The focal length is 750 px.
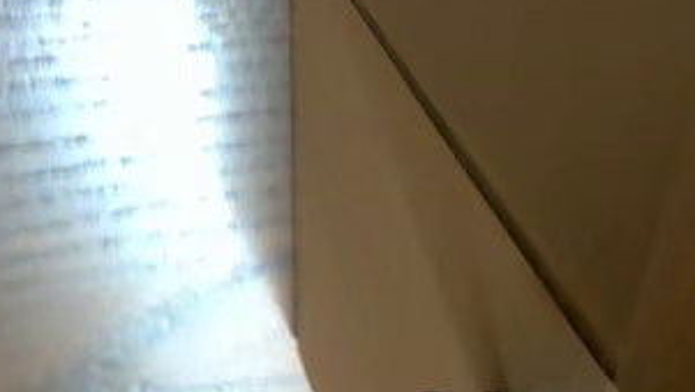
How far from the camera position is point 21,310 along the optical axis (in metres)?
0.174

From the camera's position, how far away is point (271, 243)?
18.8 cm

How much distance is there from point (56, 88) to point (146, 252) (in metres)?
0.049

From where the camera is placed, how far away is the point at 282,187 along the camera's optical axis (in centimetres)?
17.5

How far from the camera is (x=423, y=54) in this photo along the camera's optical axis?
0.333ft

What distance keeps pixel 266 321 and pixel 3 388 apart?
63 mm

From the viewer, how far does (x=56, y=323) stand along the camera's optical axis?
0.181 metres

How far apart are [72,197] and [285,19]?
5.5cm

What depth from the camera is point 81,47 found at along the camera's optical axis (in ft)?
0.436

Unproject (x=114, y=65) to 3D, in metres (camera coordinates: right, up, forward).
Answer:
(-0.040, 0.023, 0.138)

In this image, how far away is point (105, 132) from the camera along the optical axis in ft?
0.483

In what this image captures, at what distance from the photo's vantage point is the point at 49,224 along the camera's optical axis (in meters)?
0.159

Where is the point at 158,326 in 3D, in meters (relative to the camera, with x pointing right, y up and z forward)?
(-0.046, -0.032, 0.195)

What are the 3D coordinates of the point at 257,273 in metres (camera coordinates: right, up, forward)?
(-0.022, -0.019, 0.194)

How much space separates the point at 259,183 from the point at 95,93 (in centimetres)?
4.3

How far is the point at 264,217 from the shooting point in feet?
0.592
